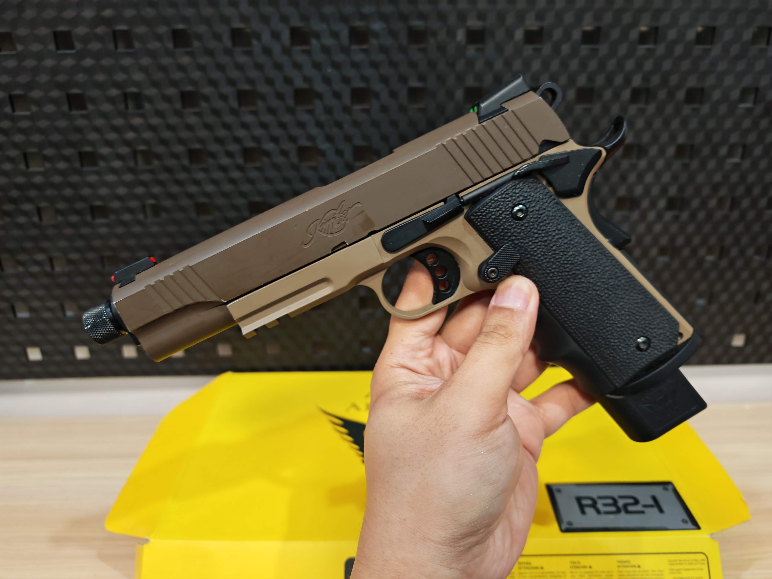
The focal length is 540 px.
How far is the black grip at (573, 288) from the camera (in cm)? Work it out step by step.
Edges: (474, 204), (687, 419)
Physical span ≈ 13.5 cm
Apparent span = √((687 − 474)² + (419 − 204)²) = 303 px
Depth = focal length × physical span ÷ apparent span = 540 × 13.5 ÷ 303 = 24.1 cm
